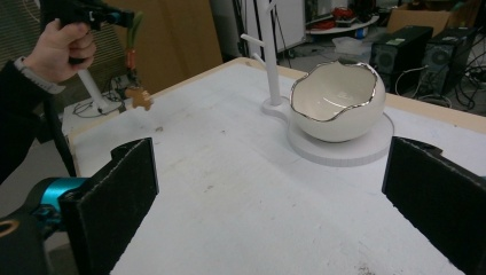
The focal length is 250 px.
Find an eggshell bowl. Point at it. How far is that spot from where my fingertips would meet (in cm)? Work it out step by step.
Where the fingertips would meet: pixel (262, 156), depth ~ 11.2 cm
Eggshell bowl: pixel (338, 95), depth ~ 40.0 cm
Forward = object depth - fingertip depth = 40.0 - 11.2 = 28.8 cm
Right of the fingertips ~ 14.7 cm
Down from the fingertips ~ -7.7 cm
Distance = sqrt(forward**2 + right**2 + down**2) = sqrt(28.8**2 + 14.7**2 + (-7.7)**2) = 33.2 cm
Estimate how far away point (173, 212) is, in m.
0.35
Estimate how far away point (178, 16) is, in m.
1.85
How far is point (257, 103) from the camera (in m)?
0.56
